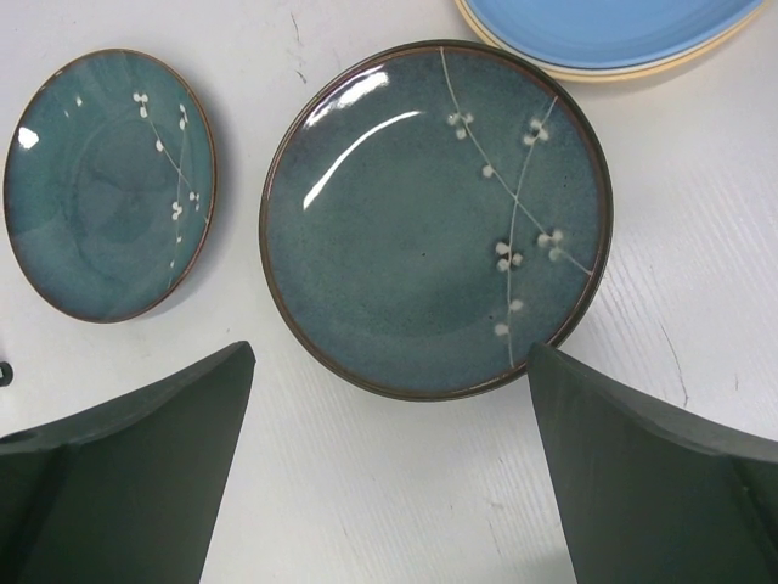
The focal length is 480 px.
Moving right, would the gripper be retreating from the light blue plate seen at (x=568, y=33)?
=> No
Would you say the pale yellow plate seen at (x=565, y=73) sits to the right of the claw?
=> Yes
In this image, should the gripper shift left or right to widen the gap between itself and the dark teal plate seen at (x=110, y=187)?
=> right
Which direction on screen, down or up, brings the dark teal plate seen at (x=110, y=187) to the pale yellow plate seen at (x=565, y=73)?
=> up
